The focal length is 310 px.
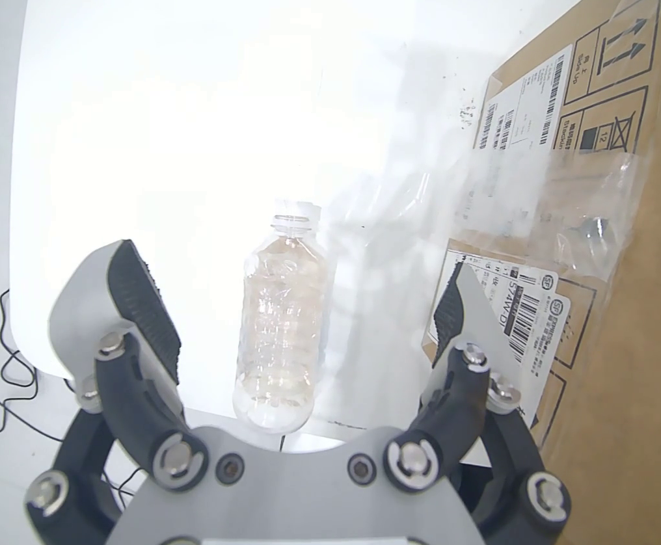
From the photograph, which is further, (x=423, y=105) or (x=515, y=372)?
(x=423, y=105)

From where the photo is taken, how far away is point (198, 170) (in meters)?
0.26

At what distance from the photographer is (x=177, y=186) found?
0.26 m

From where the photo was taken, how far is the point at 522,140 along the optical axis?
0.19m

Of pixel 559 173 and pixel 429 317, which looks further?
pixel 429 317

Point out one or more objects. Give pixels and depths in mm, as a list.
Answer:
- bottle [282,332]: 265 mm

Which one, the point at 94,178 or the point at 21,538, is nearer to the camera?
the point at 94,178

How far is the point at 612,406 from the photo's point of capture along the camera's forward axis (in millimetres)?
114

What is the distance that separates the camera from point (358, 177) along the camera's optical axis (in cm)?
26.3

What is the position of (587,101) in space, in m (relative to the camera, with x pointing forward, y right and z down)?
(0.136, 0.114, -0.076)

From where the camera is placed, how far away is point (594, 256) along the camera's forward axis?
0.416 ft

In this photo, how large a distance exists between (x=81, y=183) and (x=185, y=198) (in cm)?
10.2

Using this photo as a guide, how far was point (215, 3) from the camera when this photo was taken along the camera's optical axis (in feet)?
0.73

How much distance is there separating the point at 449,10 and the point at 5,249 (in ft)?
4.39

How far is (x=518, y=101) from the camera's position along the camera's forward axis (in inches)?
7.81

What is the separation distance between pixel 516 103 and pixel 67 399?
4.591 feet

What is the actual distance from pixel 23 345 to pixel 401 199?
0.41 metres

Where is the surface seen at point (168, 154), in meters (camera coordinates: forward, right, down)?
(0.251, -0.142, -0.103)
